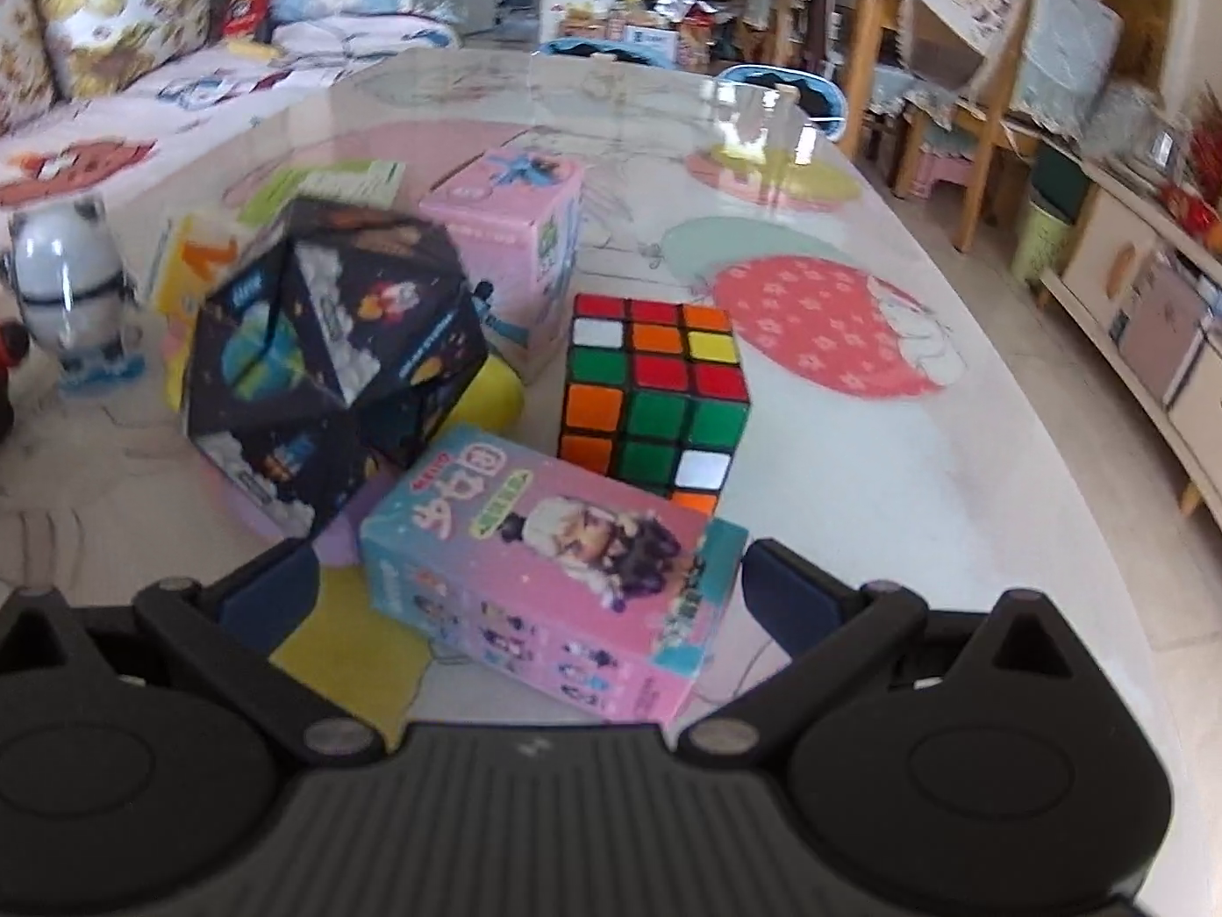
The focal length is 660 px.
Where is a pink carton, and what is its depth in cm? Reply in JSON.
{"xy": [546, 576], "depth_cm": 12.7}
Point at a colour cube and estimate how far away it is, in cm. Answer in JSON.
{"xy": [652, 391], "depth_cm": 16.1}
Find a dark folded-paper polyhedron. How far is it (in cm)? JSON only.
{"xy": [327, 347], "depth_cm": 12.7}
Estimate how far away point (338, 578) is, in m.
0.159
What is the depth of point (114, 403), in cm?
21.0
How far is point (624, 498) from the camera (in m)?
0.142
